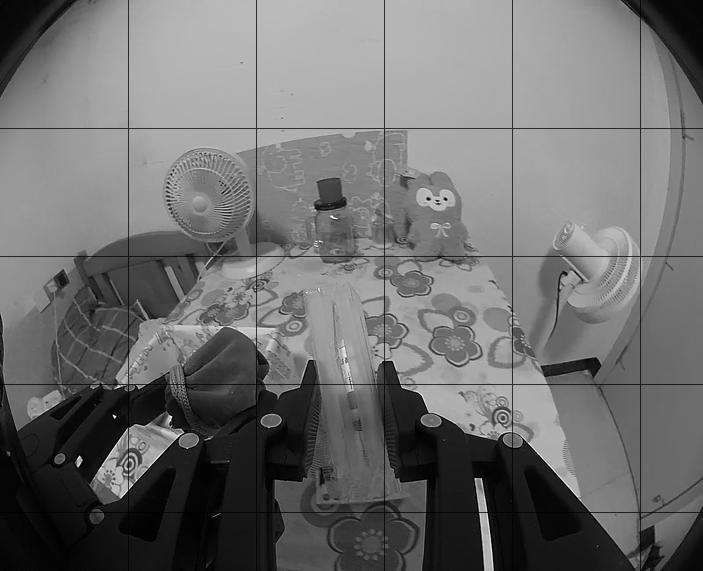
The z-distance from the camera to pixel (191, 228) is 50.3 cm.
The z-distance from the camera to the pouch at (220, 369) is 11.9 cm.
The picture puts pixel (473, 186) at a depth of 60.8 cm.
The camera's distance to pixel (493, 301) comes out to 44.5 cm.
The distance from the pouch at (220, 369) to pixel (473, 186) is 70.7 cm.
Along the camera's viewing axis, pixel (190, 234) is 52.1 cm out.
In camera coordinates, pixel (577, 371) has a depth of 100.6 cm.
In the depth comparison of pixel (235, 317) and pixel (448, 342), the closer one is pixel (448, 342).
